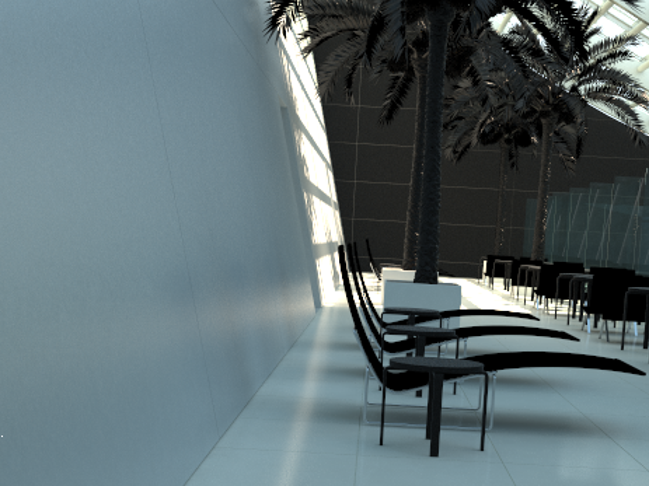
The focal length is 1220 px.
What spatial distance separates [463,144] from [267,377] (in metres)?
30.3

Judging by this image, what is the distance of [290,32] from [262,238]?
49.7 feet

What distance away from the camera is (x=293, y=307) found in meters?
14.3

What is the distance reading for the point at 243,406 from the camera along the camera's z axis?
830 centimetres

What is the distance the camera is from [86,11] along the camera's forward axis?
554 cm

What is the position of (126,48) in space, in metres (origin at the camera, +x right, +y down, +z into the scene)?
(-0.99, -0.97, 6.39)

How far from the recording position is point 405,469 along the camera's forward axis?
639 centimetres

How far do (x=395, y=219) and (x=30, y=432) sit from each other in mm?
37557

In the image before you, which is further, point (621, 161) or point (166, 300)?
point (621, 161)

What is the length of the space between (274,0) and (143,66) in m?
10.6

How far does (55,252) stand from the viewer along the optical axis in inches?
167

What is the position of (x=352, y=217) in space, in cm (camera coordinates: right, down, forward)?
(94, -80, 4101)

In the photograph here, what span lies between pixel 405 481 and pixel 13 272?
2.95 metres

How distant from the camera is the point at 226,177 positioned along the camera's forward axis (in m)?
9.78

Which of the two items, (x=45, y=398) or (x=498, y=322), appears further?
(x=498, y=322)

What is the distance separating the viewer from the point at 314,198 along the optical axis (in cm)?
2444

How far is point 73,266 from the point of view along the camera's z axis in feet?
14.6

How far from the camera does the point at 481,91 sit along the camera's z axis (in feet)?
77.8

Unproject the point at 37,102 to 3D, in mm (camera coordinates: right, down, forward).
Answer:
(-997, -478, 4390)

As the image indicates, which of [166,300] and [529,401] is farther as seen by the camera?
[529,401]

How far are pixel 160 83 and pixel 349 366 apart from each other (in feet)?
15.7

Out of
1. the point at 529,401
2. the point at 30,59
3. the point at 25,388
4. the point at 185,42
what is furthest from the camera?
the point at 529,401

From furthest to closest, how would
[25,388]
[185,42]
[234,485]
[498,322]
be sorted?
[498,322] → [185,42] → [234,485] → [25,388]
